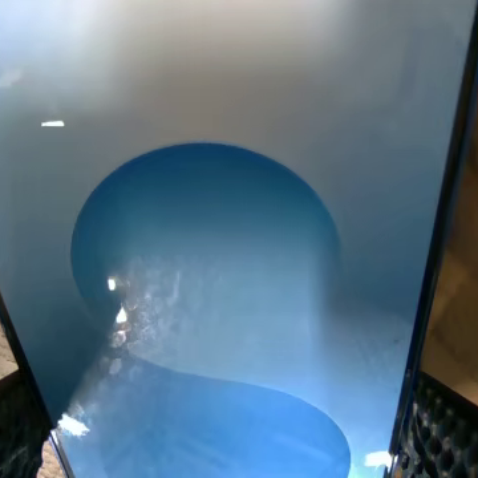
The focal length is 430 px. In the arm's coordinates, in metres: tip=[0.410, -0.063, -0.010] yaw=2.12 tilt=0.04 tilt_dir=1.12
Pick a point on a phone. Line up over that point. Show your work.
Phone: pixel (197, 150)
Where the gripper would land: (220, 391)
Offset right in the picture ~ -0.003 m
Offset up in the picture ~ 0.056 m
Picture right, in the arm's axes = (cos(yaw), sin(yaw)) = (cos(2.12), sin(2.12)) = (-0.522, 0.853)
Picture up, in the arm's axes = (-sin(yaw), cos(yaw)) = (-0.853, -0.522)
Move = offset right * picture right + offset up * picture up = -0.003 * (-0.522, 0.853) + 0.056 * (-0.853, -0.522) = (-0.046, -0.032) m
New position = tip + move = (0.410, -0.063) + (-0.046, -0.032) = (0.364, -0.095) m
Distance to move = sqrt((-0.046)**2 + (-0.032)**2) = 0.056 m
Lined up to begin with (within 0.02 m)? 0.056 >= 0.02, so no
